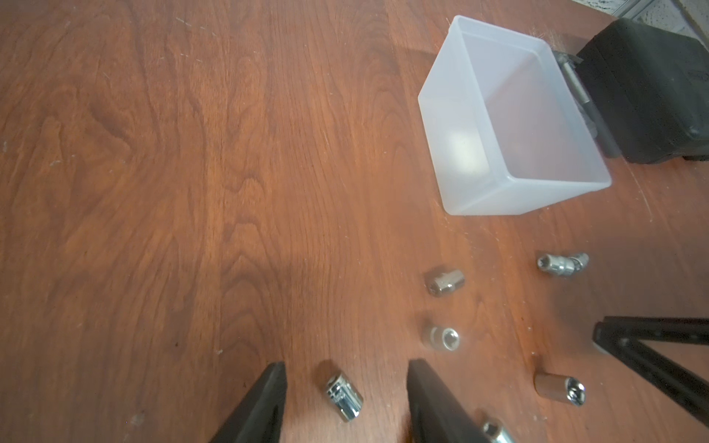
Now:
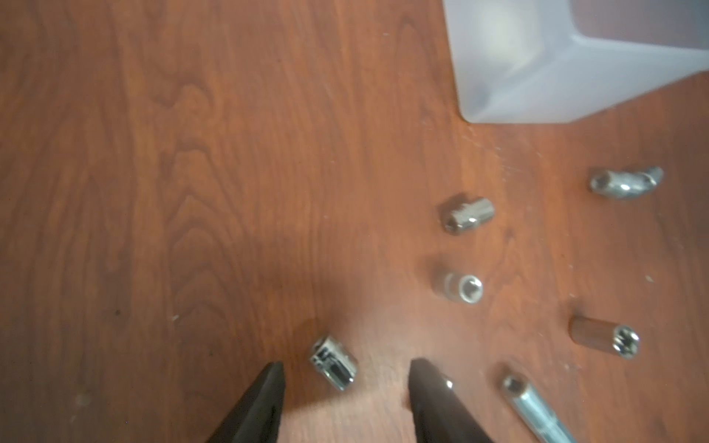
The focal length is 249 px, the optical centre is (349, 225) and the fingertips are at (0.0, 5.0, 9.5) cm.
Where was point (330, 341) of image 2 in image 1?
[342, 377]
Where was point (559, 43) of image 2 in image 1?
[500, 178]
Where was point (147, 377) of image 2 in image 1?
[191, 403]
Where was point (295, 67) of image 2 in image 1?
[323, 170]
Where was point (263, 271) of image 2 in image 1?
[290, 317]
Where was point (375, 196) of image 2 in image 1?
[377, 264]
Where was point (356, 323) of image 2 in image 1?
[361, 366]
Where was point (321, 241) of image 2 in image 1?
[336, 295]
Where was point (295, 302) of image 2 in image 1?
[314, 345]
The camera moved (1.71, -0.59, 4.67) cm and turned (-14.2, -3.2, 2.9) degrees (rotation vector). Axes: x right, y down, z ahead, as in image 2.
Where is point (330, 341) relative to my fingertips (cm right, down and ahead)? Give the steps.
Same point in image 1: (342, 377)
Lens distortion: small, but non-square pixels can throw off triangulation
Depth by eye: about 12.1 cm
Right of the camera: about -0.9 cm
Down from the camera: about 5.3 cm
From the fingertips = (right, down, depth) - fingertips = (-0.9, 5.3, 12.1) - (0.0, 5.0, 9.5) = (-0.9, 0.3, 2.6) cm
Between the fingers? no
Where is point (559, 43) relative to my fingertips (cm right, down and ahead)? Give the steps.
Same point in image 1: (500, 178)
Lens distortion: small, but non-square pixels can throw off triangulation
Depth by eye: about 9.7 cm
Right of the camera: about 8.2 cm
Down from the camera: about -6.7 cm
From the fingertips = (right, down, depth) - fingertips = (8.2, -6.7, 9.7) - (0.0, 5.0, 9.5) = (8.2, -11.7, 0.2) cm
Between the fingers? no
